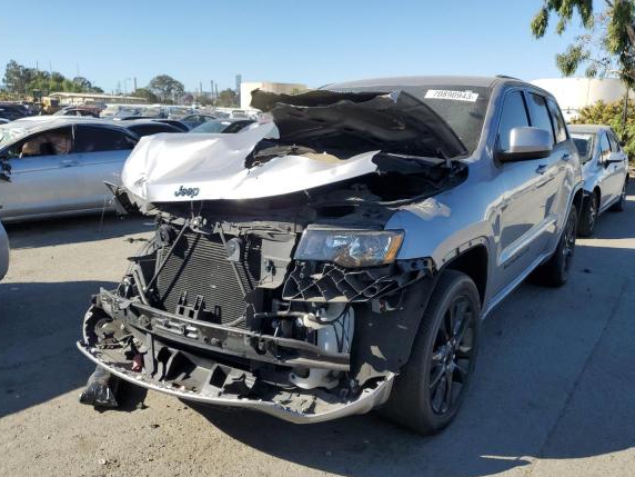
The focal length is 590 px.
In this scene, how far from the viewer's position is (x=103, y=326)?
11.8 ft

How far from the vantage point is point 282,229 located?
2.94 metres

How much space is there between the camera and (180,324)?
9.88ft

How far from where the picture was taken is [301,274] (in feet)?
9.15

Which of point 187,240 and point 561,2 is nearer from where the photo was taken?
point 187,240

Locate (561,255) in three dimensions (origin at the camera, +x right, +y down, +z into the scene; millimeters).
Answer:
(2485, 170, 5949)

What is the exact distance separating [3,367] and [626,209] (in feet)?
37.6

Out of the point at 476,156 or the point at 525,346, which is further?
the point at 525,346

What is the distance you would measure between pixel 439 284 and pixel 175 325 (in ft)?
4.58

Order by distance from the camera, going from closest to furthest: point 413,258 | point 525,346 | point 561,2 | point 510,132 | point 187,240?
point 413,258
point 187,240
point 510,132
point 525,346
point 561,2

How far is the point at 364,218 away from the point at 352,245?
0.61 ft

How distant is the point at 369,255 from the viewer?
273 cm

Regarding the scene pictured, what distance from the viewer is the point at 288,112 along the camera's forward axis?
3.71 meters

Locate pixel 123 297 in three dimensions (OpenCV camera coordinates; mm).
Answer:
(-1133, 345, 3448)

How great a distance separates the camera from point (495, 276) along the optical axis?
13.0ft

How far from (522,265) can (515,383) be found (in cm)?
109

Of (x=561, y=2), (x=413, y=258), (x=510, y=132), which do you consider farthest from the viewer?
(x=561, y=2)

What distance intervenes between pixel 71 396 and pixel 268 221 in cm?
186

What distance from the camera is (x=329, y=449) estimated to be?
3.20 m

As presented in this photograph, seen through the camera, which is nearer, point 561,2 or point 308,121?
point 308,121

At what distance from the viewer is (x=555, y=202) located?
5430 millimetres

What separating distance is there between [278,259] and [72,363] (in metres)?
2.14

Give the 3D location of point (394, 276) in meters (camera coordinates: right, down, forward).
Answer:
(0.36, 0.18, 2.74)
